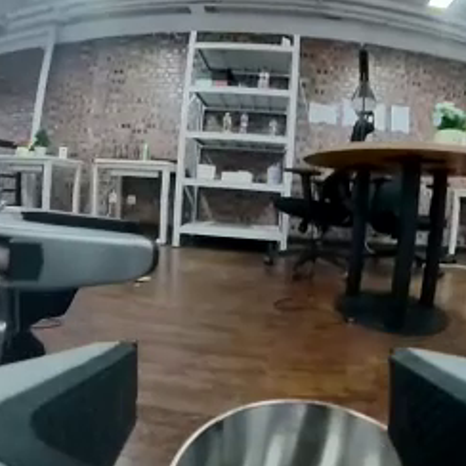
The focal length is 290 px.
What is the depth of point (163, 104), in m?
3.058
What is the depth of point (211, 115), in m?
3.013
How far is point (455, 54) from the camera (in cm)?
290.0
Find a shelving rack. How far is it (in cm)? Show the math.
Pixel: (239, 58)
Opposite edges: (181, 137), (293, 145)
Apparent span = √((293 - 181)² + (145 - 137)²) = 112 px
True span ≈ 97.2 cm
Depth = focal length · true span / apparent span = 290 · 97.2 / 112 = 251.7 cm
